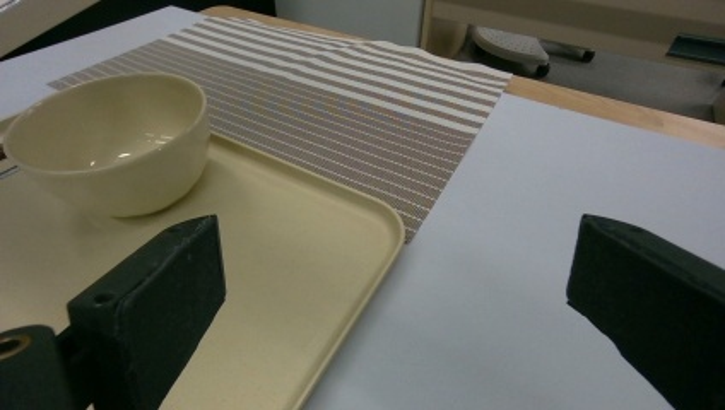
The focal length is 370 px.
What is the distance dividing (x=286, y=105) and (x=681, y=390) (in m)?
0.372

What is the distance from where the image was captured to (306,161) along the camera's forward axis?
1.051ft

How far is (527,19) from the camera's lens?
50.19 inches

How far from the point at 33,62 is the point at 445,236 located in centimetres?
53.1

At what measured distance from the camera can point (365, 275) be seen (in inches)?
9.33

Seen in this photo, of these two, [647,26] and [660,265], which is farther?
[647,26]

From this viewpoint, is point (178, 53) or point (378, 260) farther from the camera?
point (178, 53)

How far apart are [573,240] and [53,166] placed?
37.3 centimetres

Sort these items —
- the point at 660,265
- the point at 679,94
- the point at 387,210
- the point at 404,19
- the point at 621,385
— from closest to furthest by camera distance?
the point at 660,265, the point at 621,385, the point at 387,210, the point at 404,19, the point at 679,94

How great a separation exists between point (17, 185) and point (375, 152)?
0.288m

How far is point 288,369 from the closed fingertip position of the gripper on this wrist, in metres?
0.126

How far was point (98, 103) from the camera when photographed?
0.944 feet

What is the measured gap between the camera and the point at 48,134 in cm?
26.1

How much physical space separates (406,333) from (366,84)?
294 mm

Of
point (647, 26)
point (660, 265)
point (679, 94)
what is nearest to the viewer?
point (660, 265)

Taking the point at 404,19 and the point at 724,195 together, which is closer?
the point at 724,195

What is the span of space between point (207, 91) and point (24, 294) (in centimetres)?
25.5

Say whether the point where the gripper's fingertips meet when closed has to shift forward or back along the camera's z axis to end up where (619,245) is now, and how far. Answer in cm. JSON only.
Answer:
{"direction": "back", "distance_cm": 3.5}

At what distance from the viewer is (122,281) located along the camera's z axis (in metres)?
0.062

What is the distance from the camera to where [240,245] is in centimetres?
25.4

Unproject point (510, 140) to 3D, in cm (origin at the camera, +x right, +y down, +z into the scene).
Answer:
(13.9, -5.9, 34.7)

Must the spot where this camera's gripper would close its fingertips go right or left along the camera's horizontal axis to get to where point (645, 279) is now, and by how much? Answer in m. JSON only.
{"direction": "right", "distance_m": 0.047}

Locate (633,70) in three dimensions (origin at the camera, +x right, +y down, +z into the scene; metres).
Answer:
(1.309, -0.644, 1.778)

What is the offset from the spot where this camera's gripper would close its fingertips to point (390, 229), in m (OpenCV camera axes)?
(0.011, 0.011, 0.149)

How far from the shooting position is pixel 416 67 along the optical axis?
449mm

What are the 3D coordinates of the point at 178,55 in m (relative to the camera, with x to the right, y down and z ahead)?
(-0.232, -0.189, 0.468)

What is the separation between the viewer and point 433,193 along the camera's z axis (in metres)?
0.295
